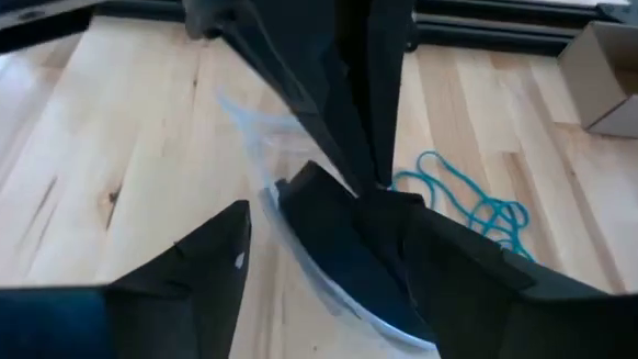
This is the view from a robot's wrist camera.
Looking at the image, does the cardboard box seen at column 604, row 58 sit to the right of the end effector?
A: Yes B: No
A
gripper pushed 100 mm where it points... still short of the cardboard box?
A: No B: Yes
B
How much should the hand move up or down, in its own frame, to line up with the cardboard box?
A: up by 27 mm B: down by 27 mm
A
